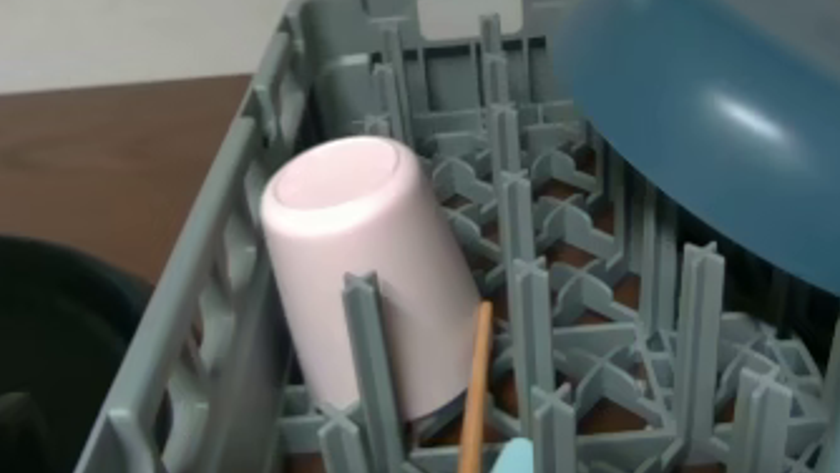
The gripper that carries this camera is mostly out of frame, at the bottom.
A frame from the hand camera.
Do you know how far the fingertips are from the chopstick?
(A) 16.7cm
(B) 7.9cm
A
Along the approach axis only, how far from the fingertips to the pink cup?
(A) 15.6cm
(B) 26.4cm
A
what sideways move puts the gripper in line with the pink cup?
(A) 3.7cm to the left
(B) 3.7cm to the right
A
